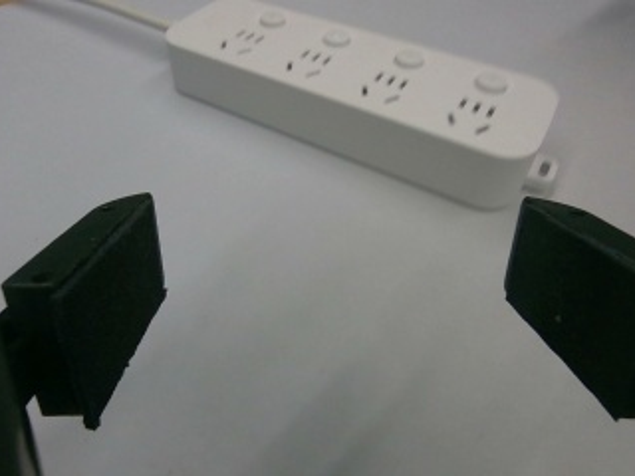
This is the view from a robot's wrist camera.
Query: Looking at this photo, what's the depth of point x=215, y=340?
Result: 156 mm
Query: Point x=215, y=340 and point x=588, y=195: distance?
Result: 181 mm
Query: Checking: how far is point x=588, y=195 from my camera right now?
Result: 205 mm
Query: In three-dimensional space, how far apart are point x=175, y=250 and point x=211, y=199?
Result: 32 mm
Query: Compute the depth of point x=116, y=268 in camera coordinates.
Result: 79 mm
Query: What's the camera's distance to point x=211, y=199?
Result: 201 mm
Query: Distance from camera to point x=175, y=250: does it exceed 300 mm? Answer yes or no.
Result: No
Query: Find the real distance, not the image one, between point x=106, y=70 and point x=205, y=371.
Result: 222 mm
